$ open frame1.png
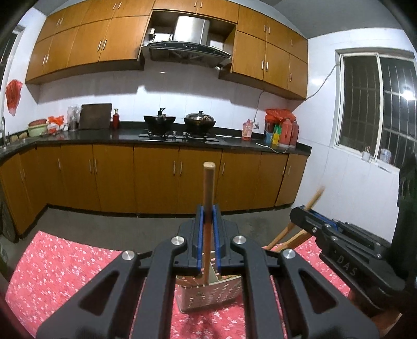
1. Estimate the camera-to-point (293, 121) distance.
1.83 m
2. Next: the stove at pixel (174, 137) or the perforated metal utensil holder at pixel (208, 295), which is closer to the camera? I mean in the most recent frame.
The perforated metal utensil holder
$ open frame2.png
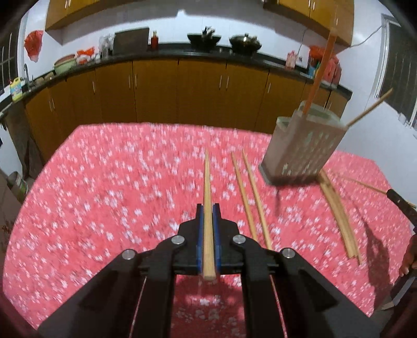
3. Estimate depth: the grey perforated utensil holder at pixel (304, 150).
0.22 m
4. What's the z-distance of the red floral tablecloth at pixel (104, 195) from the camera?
0.22 m
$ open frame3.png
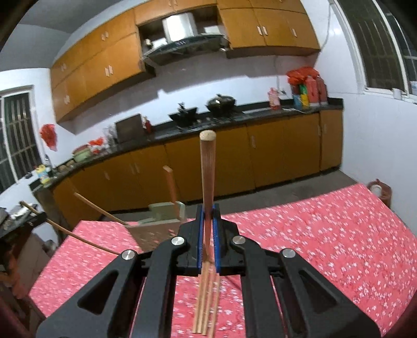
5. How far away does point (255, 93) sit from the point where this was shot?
1.75 m
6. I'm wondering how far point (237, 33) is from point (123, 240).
1.86 m
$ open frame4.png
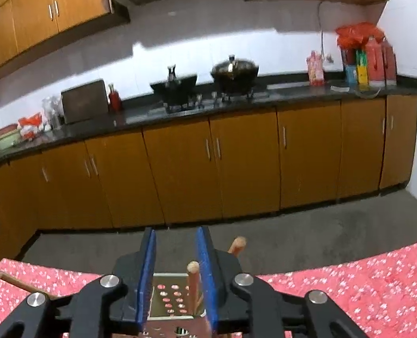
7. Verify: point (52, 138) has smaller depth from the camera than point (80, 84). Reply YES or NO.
YES
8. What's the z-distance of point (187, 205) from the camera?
1.54 m
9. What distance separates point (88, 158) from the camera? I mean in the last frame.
1.40 m
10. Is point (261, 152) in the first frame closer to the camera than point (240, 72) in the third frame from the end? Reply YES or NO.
NO
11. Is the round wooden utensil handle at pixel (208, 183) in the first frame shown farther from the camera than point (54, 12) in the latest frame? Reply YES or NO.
NO
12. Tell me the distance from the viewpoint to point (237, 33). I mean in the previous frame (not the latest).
1.17 m
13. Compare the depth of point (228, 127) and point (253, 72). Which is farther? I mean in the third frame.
Point (253, 72)
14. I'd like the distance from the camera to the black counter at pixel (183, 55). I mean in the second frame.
1.00 m
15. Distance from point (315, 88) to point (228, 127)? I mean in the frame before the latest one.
1.16 m
